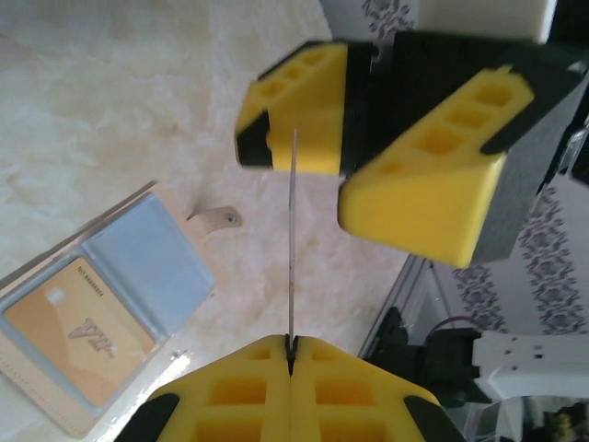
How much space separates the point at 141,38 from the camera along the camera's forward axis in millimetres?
312

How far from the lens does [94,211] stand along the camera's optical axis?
0.26 metres

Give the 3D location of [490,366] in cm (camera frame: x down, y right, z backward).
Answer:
(16.0, 22.7, -40.1)

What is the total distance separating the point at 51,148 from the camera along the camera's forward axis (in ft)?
0.80

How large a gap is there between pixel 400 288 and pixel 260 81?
1.797 feet

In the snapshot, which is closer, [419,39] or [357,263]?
[419,39]

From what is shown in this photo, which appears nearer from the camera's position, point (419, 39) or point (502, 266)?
point (419, 39)

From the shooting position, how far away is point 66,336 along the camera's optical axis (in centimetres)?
22.7

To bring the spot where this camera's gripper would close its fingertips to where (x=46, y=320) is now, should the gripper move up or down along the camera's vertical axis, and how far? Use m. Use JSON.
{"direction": "down", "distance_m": 0.025}

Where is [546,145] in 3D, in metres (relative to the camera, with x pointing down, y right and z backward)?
(-0.021, 0.070, -0.097)

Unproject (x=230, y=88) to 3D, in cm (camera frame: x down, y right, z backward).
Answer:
(-14.4, -6.2, -38.6)

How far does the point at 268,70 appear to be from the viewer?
15.0 cm

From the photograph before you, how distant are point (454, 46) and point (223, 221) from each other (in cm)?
23.0

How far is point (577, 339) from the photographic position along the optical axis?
0.37 meters

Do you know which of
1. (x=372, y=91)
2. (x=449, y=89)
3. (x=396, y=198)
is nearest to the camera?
(x=396, y=198)

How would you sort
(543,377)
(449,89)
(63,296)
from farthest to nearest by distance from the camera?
(543,377), (63,296), (449,89)

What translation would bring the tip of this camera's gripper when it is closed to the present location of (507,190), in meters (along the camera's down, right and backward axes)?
(-0.043, 0.057, 0.000)

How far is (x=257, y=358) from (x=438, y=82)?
0.412 feet

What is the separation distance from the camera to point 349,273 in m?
0.51

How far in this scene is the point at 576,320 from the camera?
660 millimetres

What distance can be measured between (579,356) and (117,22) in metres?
0.53

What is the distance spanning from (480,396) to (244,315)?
292 mm

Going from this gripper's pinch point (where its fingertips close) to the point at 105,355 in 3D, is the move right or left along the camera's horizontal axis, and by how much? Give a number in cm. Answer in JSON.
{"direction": "left", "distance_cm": 12.4}

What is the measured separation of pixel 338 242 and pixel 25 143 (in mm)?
366

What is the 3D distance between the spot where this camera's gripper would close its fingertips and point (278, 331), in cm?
30.0

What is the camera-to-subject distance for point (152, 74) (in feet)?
1.03

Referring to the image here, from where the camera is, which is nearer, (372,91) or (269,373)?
(269,373)
